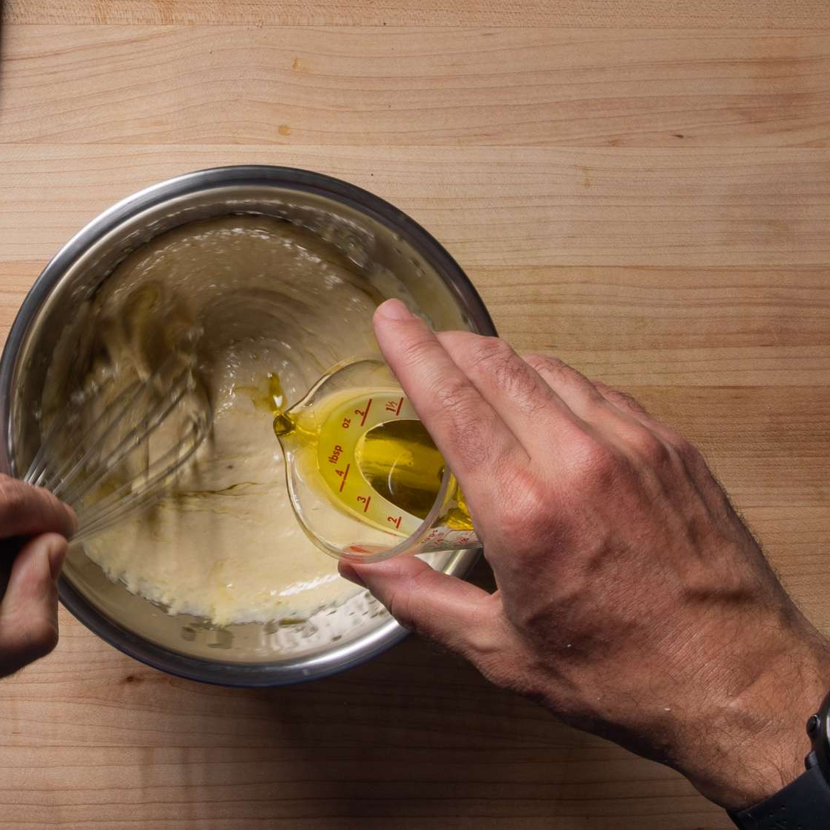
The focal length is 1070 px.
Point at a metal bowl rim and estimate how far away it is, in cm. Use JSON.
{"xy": [94, 236], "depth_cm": 37.9}
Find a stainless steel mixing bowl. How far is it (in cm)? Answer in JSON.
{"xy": [77, 281], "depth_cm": 38.9}
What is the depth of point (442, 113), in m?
0.45
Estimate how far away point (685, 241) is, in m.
0.45
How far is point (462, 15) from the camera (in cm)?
44.7
